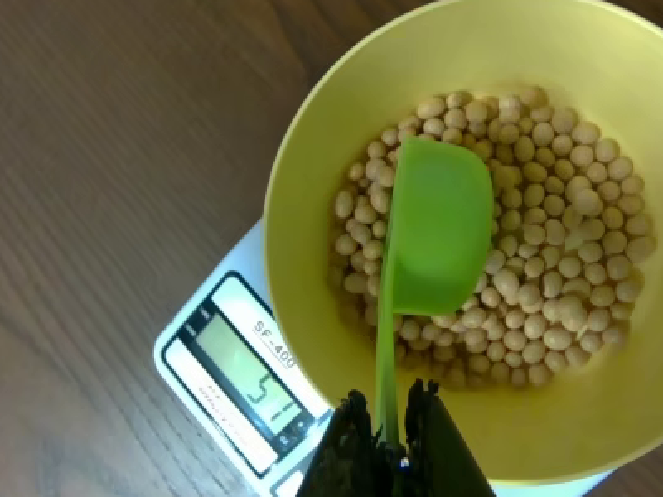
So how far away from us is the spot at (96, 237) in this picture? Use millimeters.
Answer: 262 mm
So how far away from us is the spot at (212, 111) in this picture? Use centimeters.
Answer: 24.3 cm
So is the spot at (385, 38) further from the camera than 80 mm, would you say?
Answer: yep
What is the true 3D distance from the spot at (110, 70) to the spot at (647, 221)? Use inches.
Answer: 9.3 in
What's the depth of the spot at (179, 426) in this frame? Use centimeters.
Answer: 24.8 cm
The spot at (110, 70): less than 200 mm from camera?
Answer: nope
